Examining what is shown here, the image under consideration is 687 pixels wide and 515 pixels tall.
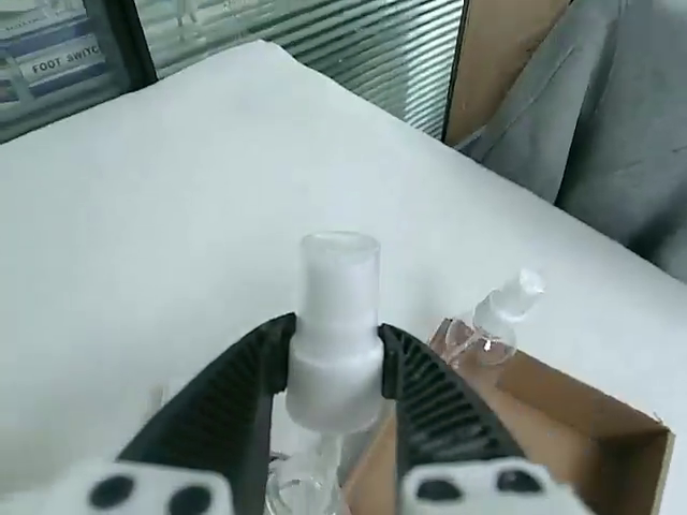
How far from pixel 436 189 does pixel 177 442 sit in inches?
17.80

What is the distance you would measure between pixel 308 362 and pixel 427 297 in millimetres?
318

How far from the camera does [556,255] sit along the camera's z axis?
456mm

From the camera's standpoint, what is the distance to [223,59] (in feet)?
2.165

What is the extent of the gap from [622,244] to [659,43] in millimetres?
190

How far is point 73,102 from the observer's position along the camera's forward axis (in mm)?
632

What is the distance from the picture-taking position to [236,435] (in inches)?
3.52

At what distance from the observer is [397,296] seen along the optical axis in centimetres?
42.3

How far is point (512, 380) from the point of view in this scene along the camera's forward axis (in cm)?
34.5

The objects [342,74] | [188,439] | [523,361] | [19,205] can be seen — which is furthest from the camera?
[342,74]

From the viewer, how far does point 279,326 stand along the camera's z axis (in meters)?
0.124

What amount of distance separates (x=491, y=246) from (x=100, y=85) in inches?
21.43

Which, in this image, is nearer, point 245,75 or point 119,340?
point 119,340

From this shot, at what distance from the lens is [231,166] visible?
524mm

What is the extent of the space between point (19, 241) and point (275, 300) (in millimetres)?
252

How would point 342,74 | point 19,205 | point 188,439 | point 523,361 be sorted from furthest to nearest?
1. point 342,74
2. point 19,205
3. point 523,361
4. point 188,439

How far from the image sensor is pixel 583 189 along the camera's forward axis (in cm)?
50.3

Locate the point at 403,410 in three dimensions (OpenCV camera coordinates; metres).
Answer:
(0.013, 0.032, 0.097)

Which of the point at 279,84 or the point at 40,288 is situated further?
the point at 279,84

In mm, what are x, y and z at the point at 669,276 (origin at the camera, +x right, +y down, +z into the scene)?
(301, 24, 443)

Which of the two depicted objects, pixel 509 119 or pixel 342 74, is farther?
pixel 342 74

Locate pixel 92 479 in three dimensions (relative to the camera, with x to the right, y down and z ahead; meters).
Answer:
(-0.037, 0.035, 0.074)

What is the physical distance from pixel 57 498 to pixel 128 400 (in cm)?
32.4
